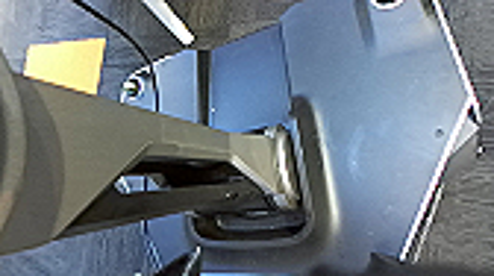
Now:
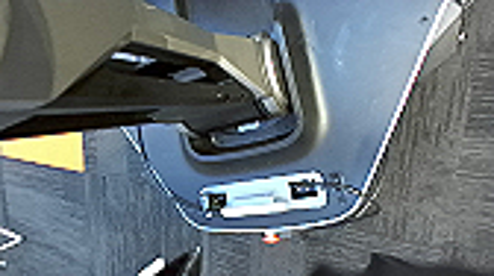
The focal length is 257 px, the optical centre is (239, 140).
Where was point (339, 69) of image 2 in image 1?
[353, 168]
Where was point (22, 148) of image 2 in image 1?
hidden
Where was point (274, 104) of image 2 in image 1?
[284, 198]
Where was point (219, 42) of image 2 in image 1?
[233, 140]
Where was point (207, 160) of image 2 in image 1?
[209, 244]
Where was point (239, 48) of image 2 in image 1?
[254, 147]
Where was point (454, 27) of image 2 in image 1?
[472, 142]
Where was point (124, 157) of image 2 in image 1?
hidden
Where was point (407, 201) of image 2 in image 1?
out of view
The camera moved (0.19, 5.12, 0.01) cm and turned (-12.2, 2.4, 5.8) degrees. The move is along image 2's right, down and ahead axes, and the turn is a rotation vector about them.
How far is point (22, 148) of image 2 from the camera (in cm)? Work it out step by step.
Same point in image 1: hidden, so can't triangulate
Depth ≈ 119.1 cm
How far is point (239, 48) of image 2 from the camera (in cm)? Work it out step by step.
Same point in image 1: (254, 147)
Lens distortion: small
With the camera's turn undone = (254, 147) rotated by (12.2, -2.4, -5.8) degrees = (241, 91)
Parallax in y = 91 − 48 = 43 px
Pixels from centre = 91 − 140 = -49 px
Depth = (focal length × move down − pixels from centre × move ahead) / parallax = (257 × 5.12 − (-49) × 0.01) / 43 = (1315.84 − (-0.49)) / 43 = 1316.33 / 43 = 30.6 cm
